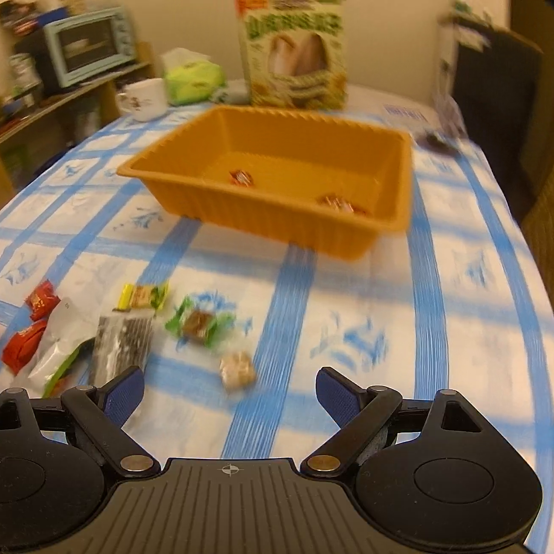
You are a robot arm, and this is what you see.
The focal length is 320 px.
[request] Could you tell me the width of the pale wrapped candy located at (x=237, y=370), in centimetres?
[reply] 2.3 centimetres
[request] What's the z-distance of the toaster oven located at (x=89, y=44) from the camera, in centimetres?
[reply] 92.0 centimetres
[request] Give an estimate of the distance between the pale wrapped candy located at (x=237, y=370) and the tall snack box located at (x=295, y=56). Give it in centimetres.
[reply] 54.4 centimetres
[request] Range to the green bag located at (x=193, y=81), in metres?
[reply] 0.606 metres
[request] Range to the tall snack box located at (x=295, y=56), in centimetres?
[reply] 44.4 centimetres
